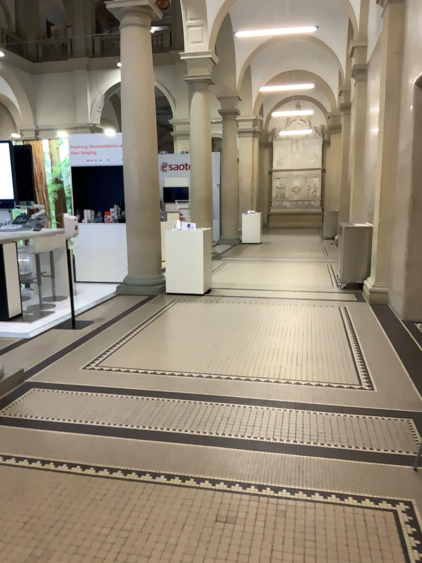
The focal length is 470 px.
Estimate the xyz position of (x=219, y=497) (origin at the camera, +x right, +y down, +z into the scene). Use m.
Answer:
(0.05, 1.07, 2.26)

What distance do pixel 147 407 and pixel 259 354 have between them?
1421mm

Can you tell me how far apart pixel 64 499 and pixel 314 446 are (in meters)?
1.39

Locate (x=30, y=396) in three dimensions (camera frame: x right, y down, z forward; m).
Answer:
(-1.31, 0.88, 3.44)

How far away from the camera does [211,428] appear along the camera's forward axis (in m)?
2.95

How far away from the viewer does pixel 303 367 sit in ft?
13.1

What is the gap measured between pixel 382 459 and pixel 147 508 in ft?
4.27

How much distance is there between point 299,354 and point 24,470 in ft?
8.50

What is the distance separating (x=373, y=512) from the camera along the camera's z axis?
2.12 metres

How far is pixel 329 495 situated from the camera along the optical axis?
2.28m

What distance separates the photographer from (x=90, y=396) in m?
3.45

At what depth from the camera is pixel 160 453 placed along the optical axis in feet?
8.79

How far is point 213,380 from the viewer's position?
3746 millimetres

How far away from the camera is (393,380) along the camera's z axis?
368 cm

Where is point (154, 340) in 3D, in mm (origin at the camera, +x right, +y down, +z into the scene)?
(-570, 664, 4762)

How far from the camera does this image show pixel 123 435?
113 inches
